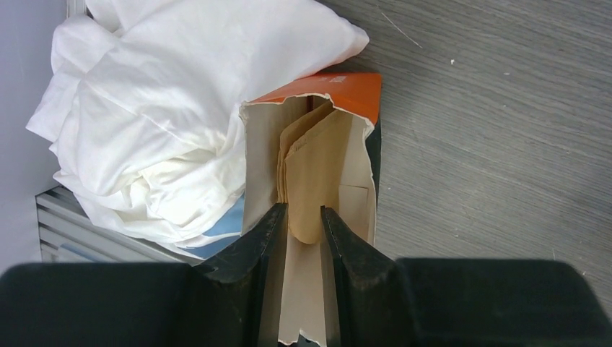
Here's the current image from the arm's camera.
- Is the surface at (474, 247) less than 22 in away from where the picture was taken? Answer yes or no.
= Yes.
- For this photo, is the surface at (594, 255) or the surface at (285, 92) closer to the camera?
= surface at (285, 92)
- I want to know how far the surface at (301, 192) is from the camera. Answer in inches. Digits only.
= 6.9
